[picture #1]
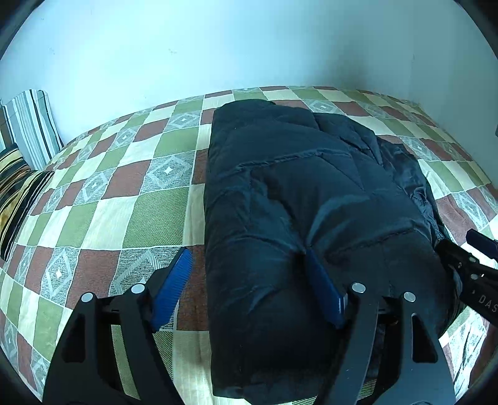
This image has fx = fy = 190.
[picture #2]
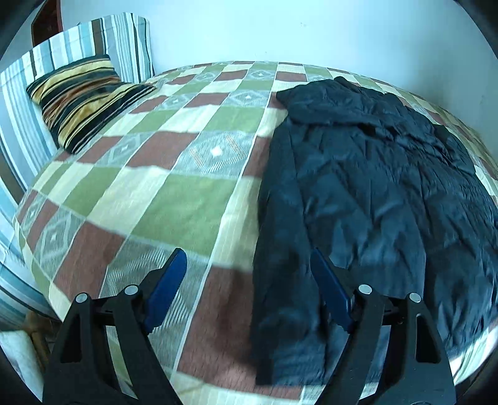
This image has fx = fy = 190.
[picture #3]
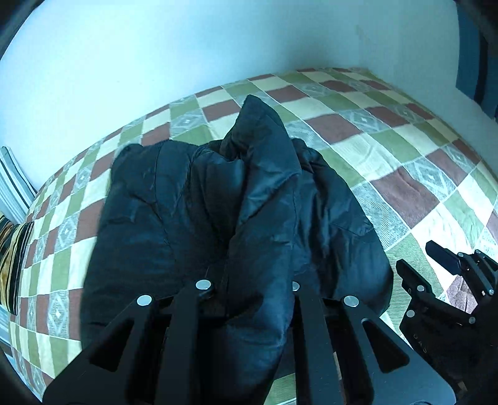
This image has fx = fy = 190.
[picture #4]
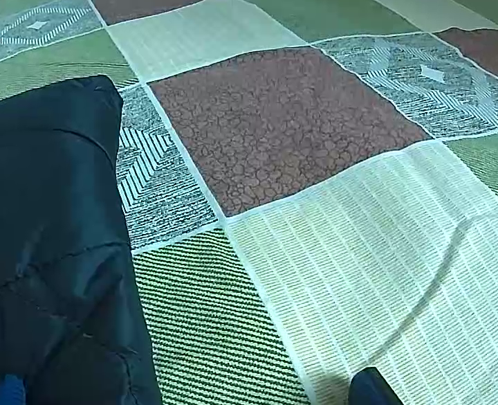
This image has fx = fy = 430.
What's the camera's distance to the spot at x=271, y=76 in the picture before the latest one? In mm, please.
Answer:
roughly 591 mm
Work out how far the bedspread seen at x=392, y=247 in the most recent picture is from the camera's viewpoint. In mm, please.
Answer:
roughly 132 mm
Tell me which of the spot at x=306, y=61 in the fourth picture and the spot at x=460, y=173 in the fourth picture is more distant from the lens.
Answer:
the spot at x=306, y=61 in the fourth picture
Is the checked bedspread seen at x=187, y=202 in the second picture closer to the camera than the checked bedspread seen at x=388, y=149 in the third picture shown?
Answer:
yes
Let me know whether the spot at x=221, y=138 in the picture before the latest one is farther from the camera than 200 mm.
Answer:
yes
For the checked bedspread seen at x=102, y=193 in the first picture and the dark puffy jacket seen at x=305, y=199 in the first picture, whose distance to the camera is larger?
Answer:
the checked bedspread
